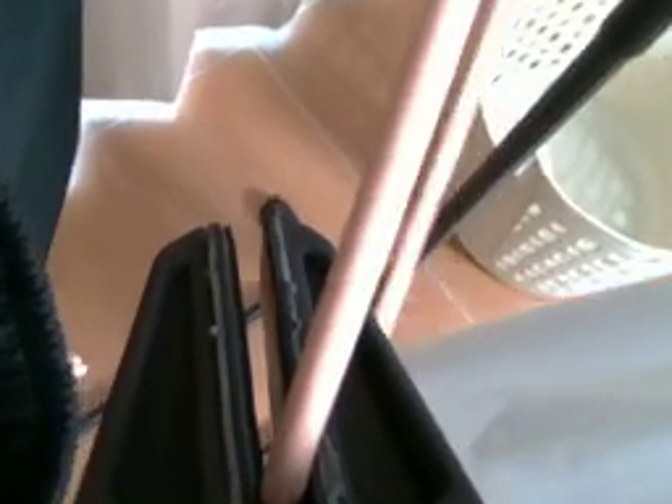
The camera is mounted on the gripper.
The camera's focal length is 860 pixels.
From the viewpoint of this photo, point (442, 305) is 119 cm away.
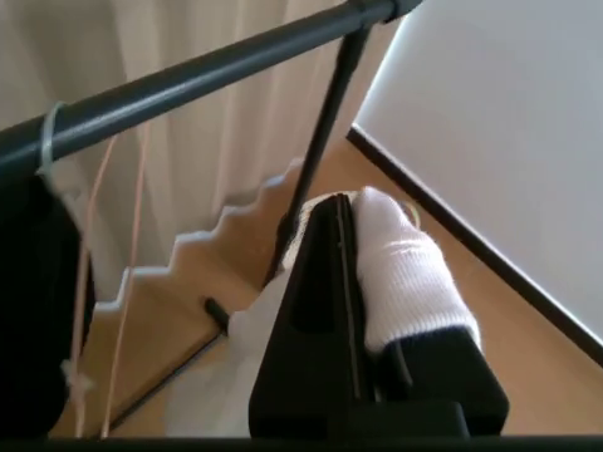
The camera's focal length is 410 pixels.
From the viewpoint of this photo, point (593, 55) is 100 cm away.
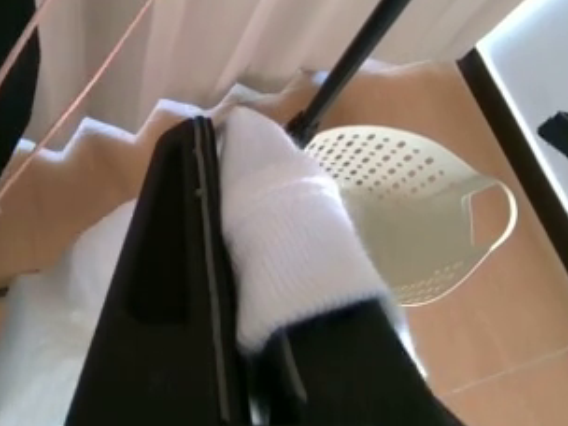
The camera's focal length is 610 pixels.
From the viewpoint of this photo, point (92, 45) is 111 cm away.
